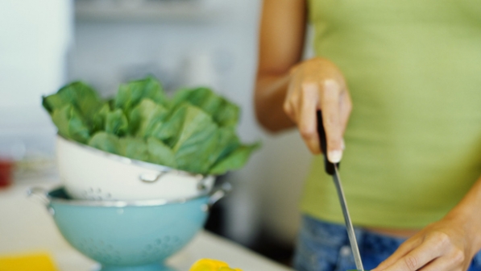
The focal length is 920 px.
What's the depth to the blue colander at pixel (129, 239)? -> The blue colander at pixel (129, 239) lies at roughly 1.24 meters from the camera.
